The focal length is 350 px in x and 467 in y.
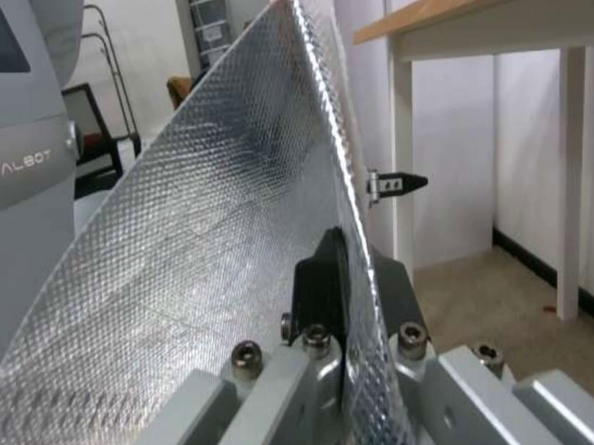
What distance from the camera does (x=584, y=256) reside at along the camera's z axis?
3.304ft

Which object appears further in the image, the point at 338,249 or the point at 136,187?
the point at 136,187

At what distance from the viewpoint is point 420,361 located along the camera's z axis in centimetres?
9.0

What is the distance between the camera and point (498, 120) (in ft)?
4.33

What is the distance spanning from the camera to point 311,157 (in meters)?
0.17

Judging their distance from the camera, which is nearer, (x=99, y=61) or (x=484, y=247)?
(x=484, y=247)

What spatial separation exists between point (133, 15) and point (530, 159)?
2.97m

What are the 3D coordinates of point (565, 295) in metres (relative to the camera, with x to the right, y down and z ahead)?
(0.801, 0.162, 1.004)

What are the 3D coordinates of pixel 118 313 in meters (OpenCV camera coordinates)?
(-0.084, 0.032, 0.168)

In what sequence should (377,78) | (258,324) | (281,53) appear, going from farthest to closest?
(377,78)
(258,324)
(281,53)

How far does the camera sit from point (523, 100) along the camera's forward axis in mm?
1178

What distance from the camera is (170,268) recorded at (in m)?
0.17

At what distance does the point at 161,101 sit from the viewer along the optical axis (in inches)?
122.64

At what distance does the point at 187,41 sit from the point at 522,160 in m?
2.80

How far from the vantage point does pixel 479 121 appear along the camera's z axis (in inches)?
51.06

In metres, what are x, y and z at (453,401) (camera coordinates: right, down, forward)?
(0.035, 0.030, 0.076)

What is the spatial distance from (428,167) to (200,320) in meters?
1.28

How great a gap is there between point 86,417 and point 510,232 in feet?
4.96

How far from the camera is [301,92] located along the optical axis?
15.6 cm

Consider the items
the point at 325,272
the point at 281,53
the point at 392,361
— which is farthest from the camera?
the point at 281,53

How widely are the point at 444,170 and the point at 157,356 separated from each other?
1.33 meters

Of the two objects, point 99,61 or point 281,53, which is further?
point 99,61
